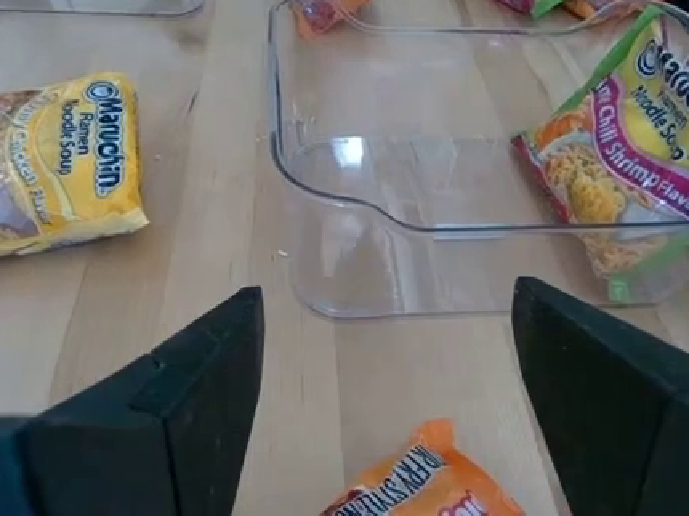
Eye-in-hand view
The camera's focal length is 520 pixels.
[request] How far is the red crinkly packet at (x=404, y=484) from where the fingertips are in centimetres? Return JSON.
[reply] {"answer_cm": 12.1}
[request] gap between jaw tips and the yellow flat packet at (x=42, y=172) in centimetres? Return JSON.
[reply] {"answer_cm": 25.2}
